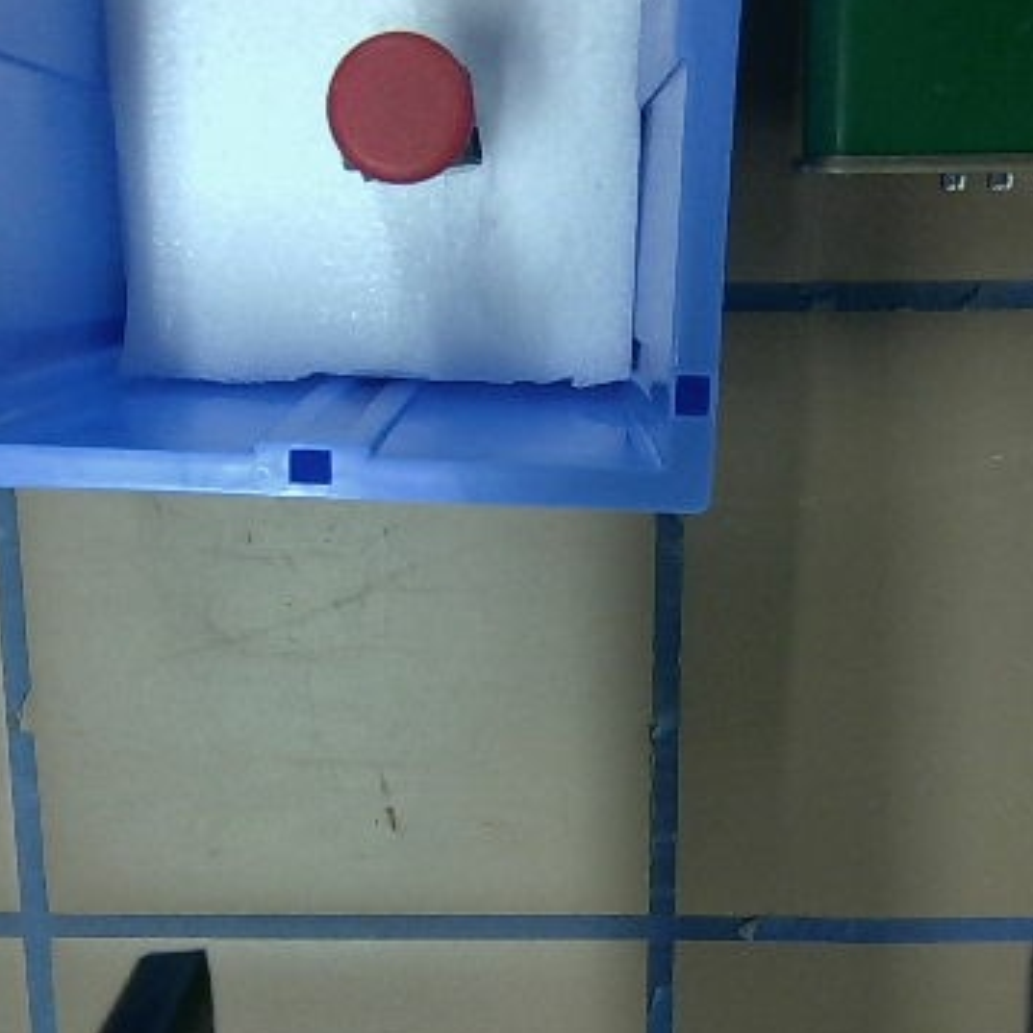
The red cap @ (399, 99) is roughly 3.7 cm across.
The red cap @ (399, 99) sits 34.4 cm from the camera.
